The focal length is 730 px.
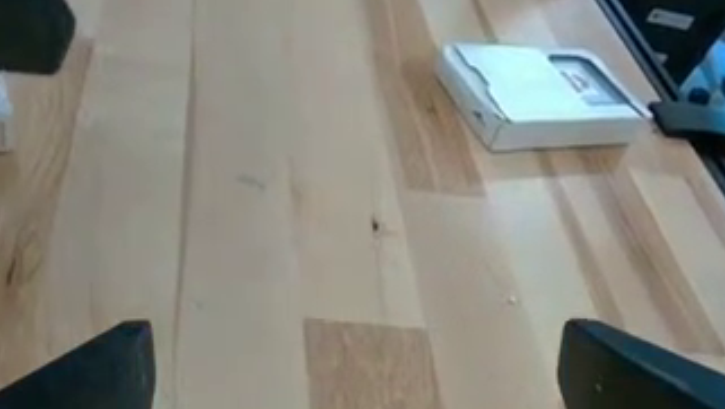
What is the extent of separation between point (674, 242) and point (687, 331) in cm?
5.4

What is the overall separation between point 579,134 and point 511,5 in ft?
0.469

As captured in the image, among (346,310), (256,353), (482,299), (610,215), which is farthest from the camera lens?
(610,215)

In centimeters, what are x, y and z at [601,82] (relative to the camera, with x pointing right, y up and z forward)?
(12.3, 6.3, 39.3)

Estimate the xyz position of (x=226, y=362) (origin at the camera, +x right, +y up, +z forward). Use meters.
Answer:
(-0.043, -0.050, 0.229)

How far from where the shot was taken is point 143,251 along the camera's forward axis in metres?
0.250

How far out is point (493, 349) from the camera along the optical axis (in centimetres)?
26.8

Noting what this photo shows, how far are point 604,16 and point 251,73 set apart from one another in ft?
0.903

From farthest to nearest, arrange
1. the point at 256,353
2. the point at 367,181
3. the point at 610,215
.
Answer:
the point at 610,215 > the point at 367,181 > the point at 256,353

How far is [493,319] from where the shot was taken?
0.913 ft

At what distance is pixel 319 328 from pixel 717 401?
0.587 feet

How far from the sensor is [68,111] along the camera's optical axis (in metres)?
0.288

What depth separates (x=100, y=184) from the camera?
265mm

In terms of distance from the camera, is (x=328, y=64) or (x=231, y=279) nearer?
(x=231, y=279)

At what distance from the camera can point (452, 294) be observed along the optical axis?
0.281 m

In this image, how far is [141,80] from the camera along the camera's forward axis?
1.037 ft

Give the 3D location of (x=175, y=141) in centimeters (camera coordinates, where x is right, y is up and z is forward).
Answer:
(-7.7, 2.6, 29.5)

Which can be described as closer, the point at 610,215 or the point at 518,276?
the point at 518,276

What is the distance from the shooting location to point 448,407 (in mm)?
243

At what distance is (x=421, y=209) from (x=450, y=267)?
32mm

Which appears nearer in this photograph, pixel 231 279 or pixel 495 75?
pixel 231 279

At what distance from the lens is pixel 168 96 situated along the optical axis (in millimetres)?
314

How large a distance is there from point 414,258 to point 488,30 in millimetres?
208
